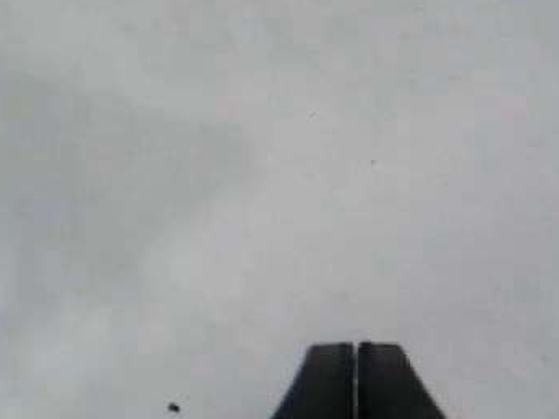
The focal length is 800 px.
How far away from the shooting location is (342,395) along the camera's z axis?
0.322ft

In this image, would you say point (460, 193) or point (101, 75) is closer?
point (101, 75)

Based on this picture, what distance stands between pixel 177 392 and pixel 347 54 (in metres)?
0.130

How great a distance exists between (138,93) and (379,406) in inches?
7.15

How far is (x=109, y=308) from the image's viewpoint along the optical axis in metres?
0.248

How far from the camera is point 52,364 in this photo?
0.788 feet

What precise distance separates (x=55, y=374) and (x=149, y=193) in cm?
6.0

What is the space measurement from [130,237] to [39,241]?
26 millimetres

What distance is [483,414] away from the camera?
0.962 feet

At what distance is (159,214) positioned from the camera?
256 mm

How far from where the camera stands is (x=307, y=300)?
27.2 cm

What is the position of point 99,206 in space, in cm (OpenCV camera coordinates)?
(-5.4, -0.1, 24.9)

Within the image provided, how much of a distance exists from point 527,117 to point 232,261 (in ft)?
0.451

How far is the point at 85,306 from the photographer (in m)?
0.245

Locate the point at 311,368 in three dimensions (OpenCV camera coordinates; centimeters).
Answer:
(0.4, 2.1, 10.6)

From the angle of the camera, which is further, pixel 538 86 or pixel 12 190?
pixel 538 86

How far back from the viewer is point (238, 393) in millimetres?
260

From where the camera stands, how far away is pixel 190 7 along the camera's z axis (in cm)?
26.5

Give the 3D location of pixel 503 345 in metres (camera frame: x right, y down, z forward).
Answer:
(0.085, 0.052, 0.300)

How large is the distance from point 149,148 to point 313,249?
0.065 metres

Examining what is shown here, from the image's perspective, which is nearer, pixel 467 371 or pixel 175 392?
pixel 175 392
